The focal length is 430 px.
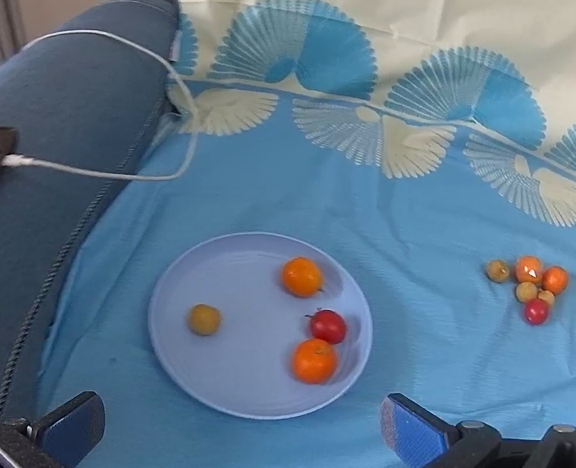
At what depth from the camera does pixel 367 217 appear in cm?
48.9

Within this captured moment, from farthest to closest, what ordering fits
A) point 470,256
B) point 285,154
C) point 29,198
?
point 285,154 → point 470,256 → point 29,198

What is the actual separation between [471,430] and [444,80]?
2.043 feet

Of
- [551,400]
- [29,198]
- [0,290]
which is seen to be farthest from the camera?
[551,400]

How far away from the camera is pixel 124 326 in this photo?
0.35m

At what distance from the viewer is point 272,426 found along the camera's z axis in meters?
0.30

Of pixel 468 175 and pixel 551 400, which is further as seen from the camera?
pixel 468 175

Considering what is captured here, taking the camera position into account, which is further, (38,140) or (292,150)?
(292,150)

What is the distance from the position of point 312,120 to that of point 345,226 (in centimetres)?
22.0

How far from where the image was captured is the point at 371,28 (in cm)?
57.8

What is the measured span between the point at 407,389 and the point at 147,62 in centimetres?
48.5

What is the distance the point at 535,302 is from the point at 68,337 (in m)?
0.48

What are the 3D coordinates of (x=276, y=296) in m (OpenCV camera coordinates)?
(-0.011, 0.057, 0.391)

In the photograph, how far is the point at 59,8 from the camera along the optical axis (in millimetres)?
755

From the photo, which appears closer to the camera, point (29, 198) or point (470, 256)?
point (29, 198)

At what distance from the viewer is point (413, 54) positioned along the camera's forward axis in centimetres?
58.9

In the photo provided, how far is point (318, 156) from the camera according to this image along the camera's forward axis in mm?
555

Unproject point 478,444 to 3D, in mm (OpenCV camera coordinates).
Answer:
(44, 45, 80)

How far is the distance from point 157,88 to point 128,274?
0.28 m

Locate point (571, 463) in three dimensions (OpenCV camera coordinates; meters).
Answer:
(0.068, 0.049, 0.072)

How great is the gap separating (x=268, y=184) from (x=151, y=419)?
1.006ft

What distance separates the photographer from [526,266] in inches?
17.46

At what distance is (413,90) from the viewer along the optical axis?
0.62 metres
